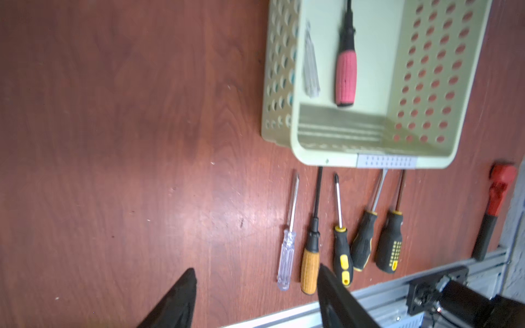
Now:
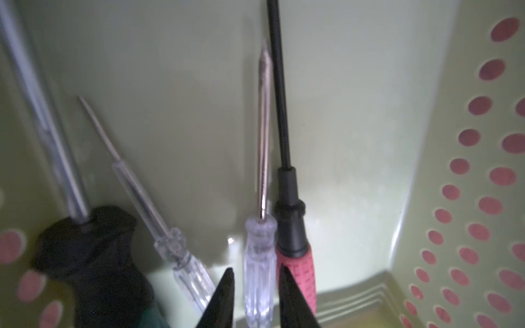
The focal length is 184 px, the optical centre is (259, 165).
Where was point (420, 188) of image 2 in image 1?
[401, 48]
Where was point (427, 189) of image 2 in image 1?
[405, 46]
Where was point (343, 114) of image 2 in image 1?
[371, 0]
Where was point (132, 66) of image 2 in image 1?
out of view
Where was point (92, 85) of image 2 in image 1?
out of view
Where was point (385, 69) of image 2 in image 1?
out of view
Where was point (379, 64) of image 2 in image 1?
out of view
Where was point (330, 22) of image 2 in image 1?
out of view
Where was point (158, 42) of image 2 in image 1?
out of view
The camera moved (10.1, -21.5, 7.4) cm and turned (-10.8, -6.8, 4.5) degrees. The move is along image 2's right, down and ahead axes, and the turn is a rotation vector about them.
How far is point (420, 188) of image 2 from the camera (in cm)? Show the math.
Same point in image 1: (401, 48)
Lens distortion: small, but non-square pixels can throw off triangulation
Depth by eye: about 11.3 cm
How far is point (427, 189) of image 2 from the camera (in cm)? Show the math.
Same point in image 1: (405, 46)
Lens distortion: small, but non-square pixels can throw off triangulation
Depth by eye: about 10.9 cm
